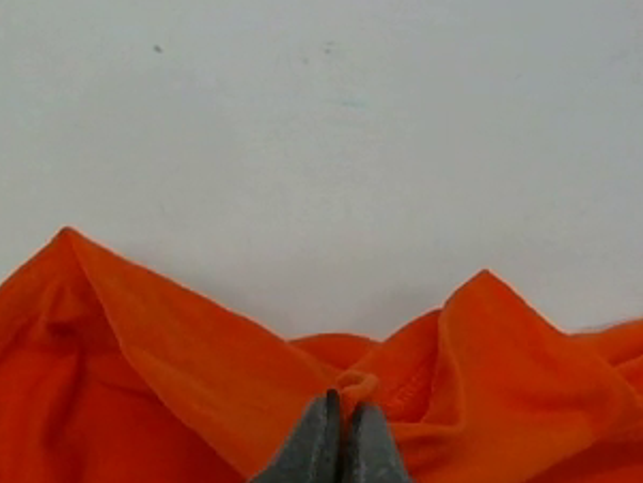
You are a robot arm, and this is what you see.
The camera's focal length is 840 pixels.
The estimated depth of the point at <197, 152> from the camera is 37.0 cm.
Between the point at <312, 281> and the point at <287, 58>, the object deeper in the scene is the point at <287, 58>.
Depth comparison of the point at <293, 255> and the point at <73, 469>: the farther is the point at <293, 255>.
